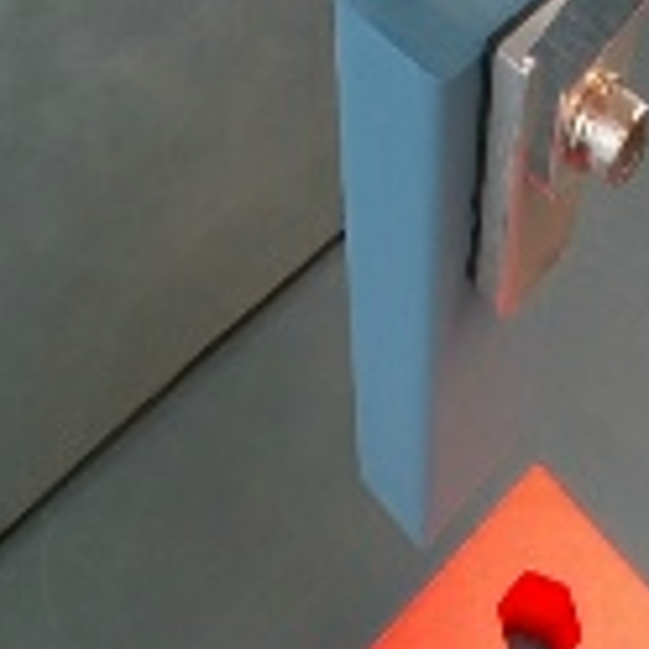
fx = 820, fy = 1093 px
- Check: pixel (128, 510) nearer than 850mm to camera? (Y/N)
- Y
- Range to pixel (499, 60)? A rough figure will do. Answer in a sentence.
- The distance between the lens and pixel (499, 60) is 120mm.
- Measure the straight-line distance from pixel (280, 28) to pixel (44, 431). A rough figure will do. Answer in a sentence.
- The distance of pixel (280, 28) from pixel (44, 431) is about 208mm.
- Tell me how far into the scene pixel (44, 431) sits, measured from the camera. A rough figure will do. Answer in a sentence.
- The depth at pixel (44, 431) is 424mm.
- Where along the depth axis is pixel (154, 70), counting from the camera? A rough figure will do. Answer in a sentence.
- The distance between the lens and pixel (154, 70) is 440mm.
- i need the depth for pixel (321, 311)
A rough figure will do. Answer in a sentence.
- Pixel (321, 311) appears at a camera distance of 479mm.
